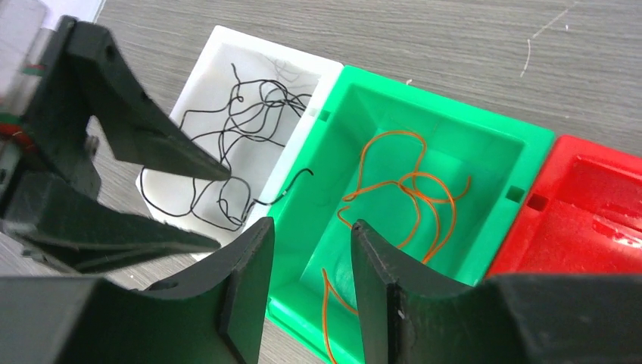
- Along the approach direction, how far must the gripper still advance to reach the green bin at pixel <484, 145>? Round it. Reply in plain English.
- Counting only the direction the gripper points, the green bin at pixel <484, 145> is ahead of the jaw tips by 6 cm.
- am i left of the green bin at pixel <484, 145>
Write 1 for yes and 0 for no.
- 1
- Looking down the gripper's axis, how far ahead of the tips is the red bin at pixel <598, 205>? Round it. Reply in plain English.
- Depth-wise, along the approach, the red bin at pixel <598, 205> lies in front of the fingers by 3 cm.
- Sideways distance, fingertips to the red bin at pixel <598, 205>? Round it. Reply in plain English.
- Taken left-right from the claw, the red bin at pixel <598, 205> is located 17 cm right.
